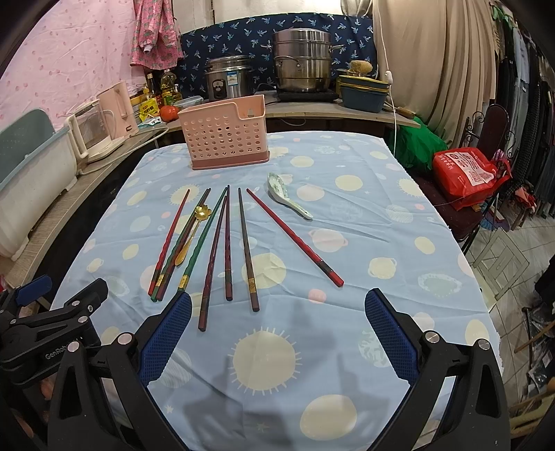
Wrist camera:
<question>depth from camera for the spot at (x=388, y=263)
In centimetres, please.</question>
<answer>About 24.7 centimetres</answer>
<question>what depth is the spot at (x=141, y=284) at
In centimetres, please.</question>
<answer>About 24.5 centimetres</answer>
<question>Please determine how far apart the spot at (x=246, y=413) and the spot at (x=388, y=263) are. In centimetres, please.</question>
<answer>About 23.5 centimetres</answer>
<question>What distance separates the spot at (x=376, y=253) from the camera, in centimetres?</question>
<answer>About 25.9 centimetres</answer>
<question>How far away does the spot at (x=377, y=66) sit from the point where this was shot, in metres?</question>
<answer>About 0.840 metres</answer>
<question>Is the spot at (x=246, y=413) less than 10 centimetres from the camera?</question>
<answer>No</answer>
